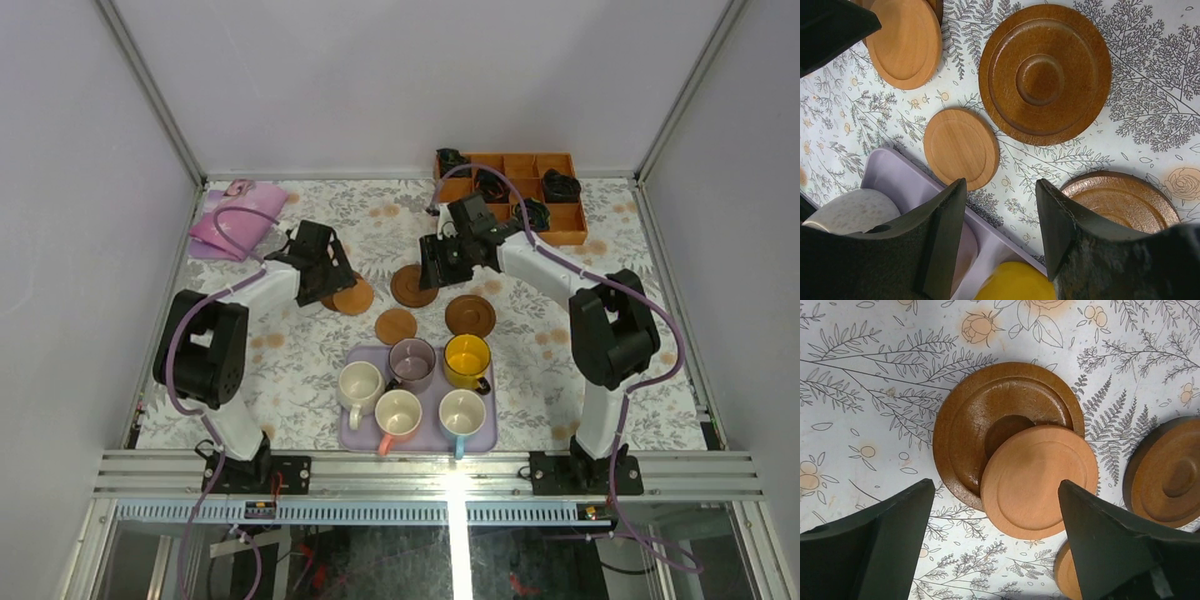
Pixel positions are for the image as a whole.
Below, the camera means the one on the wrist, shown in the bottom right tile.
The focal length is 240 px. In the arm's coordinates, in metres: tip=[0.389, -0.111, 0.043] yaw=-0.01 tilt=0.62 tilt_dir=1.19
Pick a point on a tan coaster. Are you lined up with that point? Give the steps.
Tan coaster: pixel (1039, 482)
Where the gripper would land, going straight down: (989, 473)
Error right in the picture: about 0.036 m
Error up in the picture: about -0.010 m
Picture right, in the arm's axes = (cos(yaw), sin(yaw)) = (cos(-0.01), sin(-0.01)) = (1.000, -0.010)
Picture up, in the arm's axes = (-sin(yaw), cos(yaw)) = (0.010, 1.000)
Move = error right * picture right + error up * picture up = 0.036 * (1.000, -0.010) + (-0.010) * (0.010, 1.000) = (0.036, -0.010) m
New position = tip + move = (0.389, -0.111) + (0.036, -0.010) = (0.425, -0.121) m
Distance to move = sqrt(0.036^2 + (-0.010)^2) = 0.037 m
Lined up (within 0.02 m)? 0.037 >= 0.02, so no
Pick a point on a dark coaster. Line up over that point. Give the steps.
Dark coaster: pixel (966, 428)
Where the gripper would land, going straight down: (989, 473)
Error right in the picture: about -0.013 m
Error up in the picture: about 0.030 m
Picture right, in the arm's axes = (cos(yaw), sin(yaw)) = (cos(-0.01), sin(-0.01)) = (1.000, -0.010)
Picture up, in the arm's axes = (-sin(yaw), cos(yaw)) = (0.010, 1.000)
Move = error right * picture right + error up * picture up = -0.013 * (1.000, -0.010) + 0.030 * (0.010, 1.000) = (-0.013, 0.030) m
New position = tip + move = (0.389, -0.111) + (-0.013, 0.030) = (0.376, -0.081) m
Distance to move = sqrt((-0.013)^2 + 0.030^2) = 0.033 m
Lined up before the move (within 0.02 m)? 0.033 >= 0.02, so no
